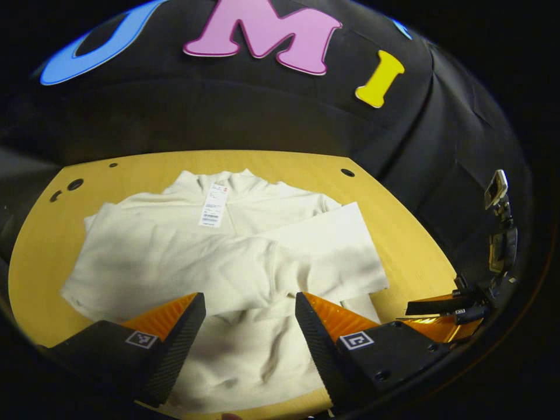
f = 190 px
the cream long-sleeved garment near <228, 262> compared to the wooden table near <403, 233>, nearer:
the cream long-sleeved garment
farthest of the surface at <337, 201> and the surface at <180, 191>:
the surface at <337, 201>
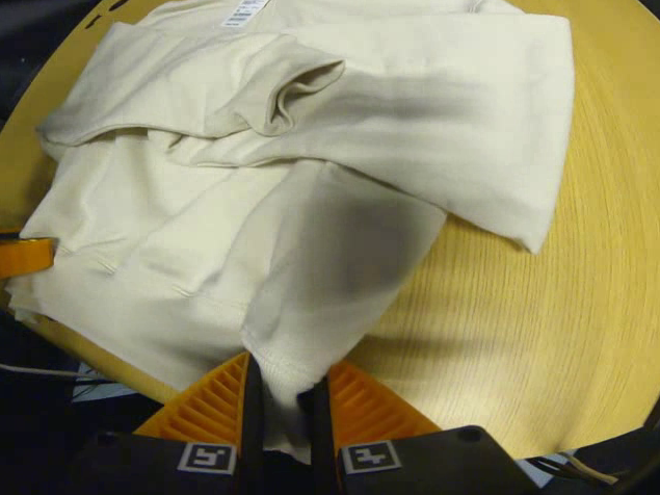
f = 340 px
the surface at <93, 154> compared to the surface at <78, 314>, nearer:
the surface at <78, 314>
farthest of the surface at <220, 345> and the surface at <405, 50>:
the surface at <405, 50>
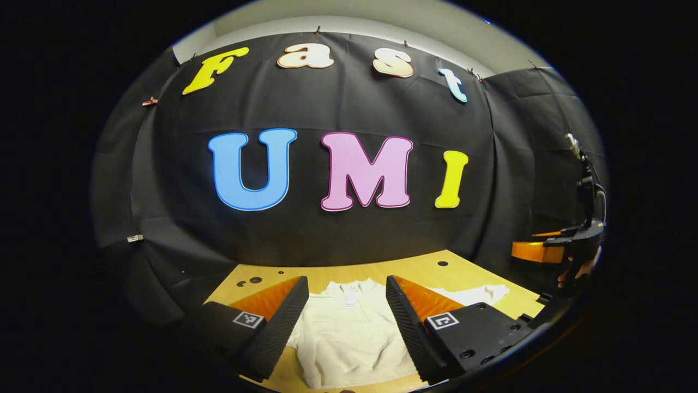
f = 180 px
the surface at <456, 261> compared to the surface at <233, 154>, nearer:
the surface at <233, 154>
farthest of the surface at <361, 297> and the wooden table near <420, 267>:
the wooden table near <420, 267>
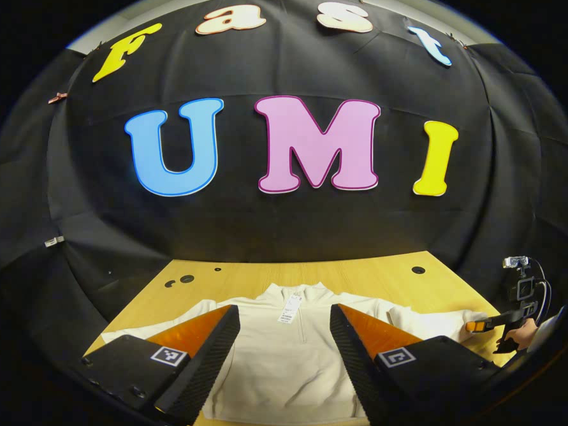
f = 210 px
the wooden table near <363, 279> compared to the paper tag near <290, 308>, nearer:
the paper tag
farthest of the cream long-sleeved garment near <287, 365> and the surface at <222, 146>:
the surface at <222, 146>
